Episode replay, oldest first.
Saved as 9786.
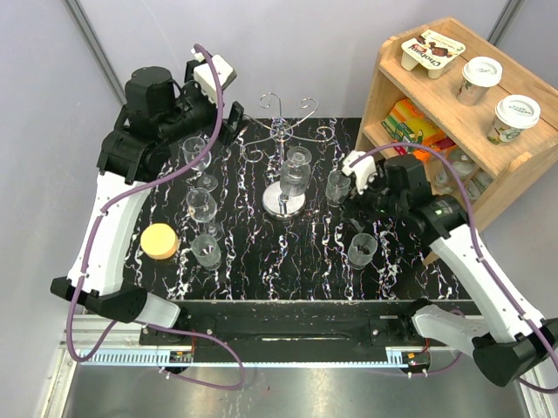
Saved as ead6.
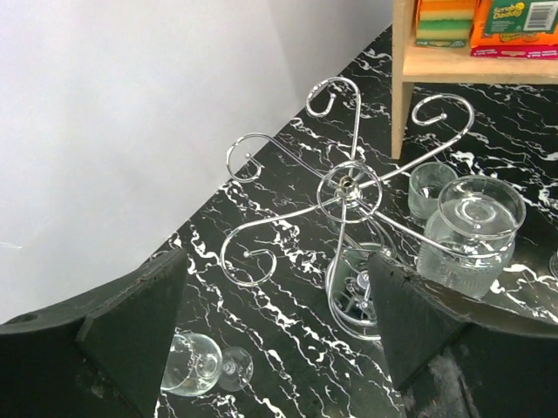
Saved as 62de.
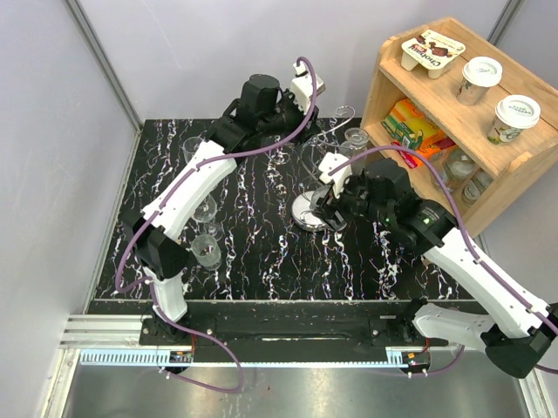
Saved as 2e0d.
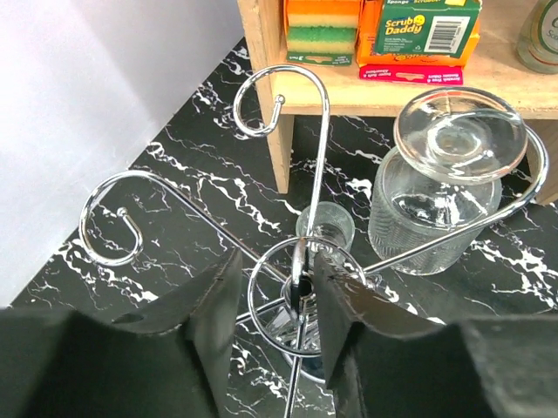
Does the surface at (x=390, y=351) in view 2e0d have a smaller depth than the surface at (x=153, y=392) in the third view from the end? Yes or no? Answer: Yes
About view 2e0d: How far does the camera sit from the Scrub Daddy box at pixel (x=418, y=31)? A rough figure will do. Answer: 11 inches
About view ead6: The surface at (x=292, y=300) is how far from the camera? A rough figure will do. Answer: 24 inches
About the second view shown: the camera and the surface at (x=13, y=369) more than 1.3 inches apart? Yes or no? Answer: Yes
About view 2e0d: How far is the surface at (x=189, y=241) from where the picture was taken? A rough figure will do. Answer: 21 inches
